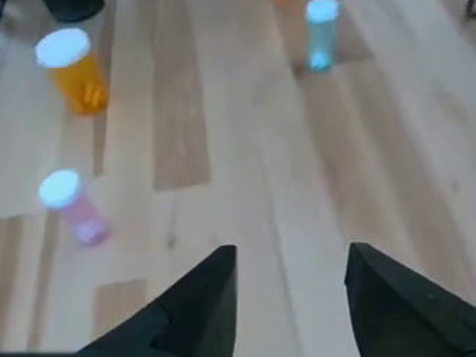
Query: Estimate the camera-relative 3D coordinates of the pink medicine bottle. Units: mm. Axes: x right, y down, z forward.
Result: -122, 4, 287
